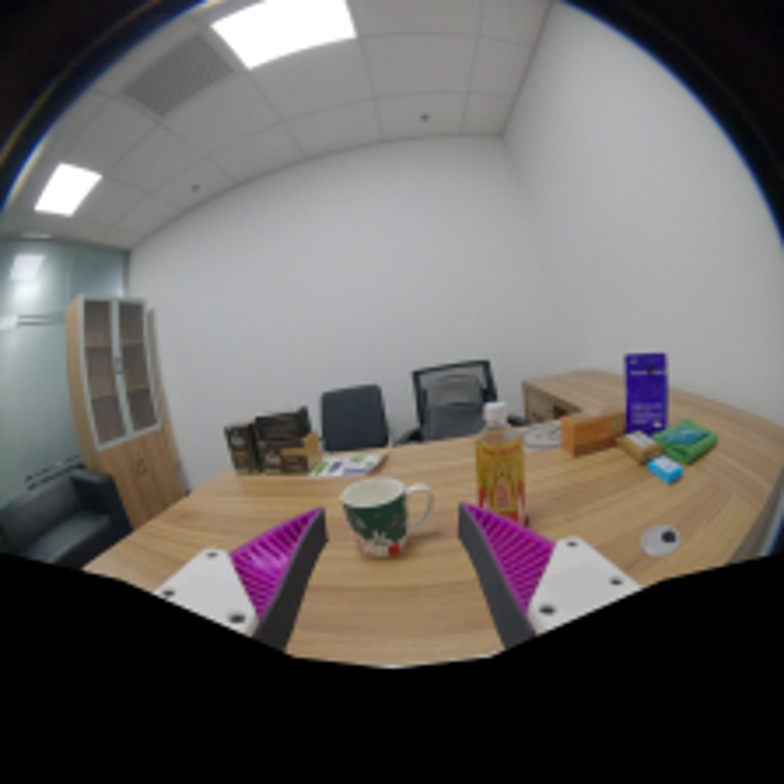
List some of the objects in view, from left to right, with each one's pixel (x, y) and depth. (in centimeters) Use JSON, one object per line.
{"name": "black box", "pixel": [243, 446], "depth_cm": 77.1}
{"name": "brown cardboard box", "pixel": [292, 453], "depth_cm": 74.4}
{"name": "black box", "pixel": [292, 421], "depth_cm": 73.3}
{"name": "black office chair", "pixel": [351, 418], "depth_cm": 173.2}
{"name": "green and white mug", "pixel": [376, 512], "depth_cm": 36.0}
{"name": "black office chair", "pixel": [449, 397], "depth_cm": 142.7}
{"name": "plastic drink bottle", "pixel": [498, 446], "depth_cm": 33.1}
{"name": "brown cardboard box", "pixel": [579, 435], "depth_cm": 54.4}
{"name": "purple bag", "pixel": [645, 372], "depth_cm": 51.1}

